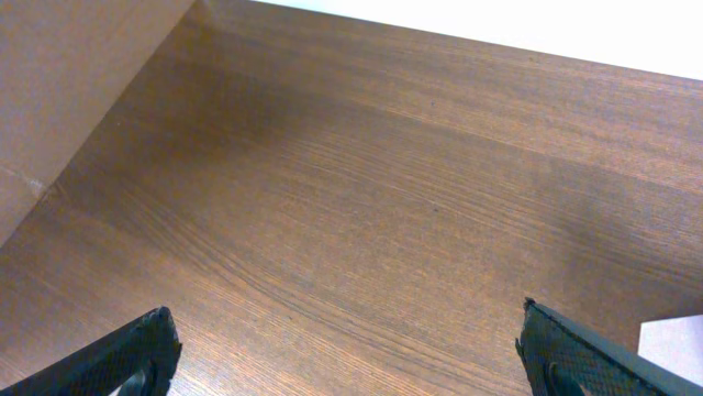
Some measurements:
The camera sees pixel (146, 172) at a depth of 0.50 metres.
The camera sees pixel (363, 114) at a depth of 0.47 metres.
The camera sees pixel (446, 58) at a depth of 0.49 metres.
